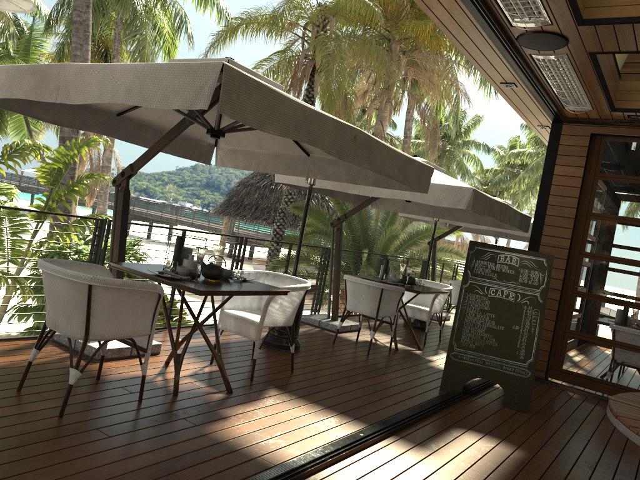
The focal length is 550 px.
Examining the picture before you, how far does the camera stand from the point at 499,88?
5656 mm

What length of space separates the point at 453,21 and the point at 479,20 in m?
0.26

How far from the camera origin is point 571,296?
6.29 meters

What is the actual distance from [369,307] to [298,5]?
8.20m

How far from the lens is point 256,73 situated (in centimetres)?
381

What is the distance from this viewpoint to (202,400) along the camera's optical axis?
3.63 meters

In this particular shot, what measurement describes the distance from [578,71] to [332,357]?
345cm

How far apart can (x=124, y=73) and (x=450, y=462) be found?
286 cm

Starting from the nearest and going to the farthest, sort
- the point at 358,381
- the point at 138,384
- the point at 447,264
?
the point at 138,384, the point at 358,381, the point at 447,264

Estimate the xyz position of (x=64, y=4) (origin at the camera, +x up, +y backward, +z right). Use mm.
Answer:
(8918, -21930, -10129)

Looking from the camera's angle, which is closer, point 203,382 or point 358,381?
point 203,382

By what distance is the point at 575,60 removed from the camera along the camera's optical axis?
4530 millimetres

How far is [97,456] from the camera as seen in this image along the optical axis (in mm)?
2620

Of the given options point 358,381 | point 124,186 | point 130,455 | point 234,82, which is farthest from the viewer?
point 358,381

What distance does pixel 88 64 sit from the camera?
9.43ft

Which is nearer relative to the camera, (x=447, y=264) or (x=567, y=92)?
(x=567, y=92)

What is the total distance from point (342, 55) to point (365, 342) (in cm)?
721

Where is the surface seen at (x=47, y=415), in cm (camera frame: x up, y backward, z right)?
(-100, -296, -145)

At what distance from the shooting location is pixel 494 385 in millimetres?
5600

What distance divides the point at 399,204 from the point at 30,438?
6.23 meters

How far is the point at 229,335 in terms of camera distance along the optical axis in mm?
5601

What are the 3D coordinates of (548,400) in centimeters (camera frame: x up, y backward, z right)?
(-166, -537, 221)

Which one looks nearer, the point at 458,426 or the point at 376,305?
the point at 458,426
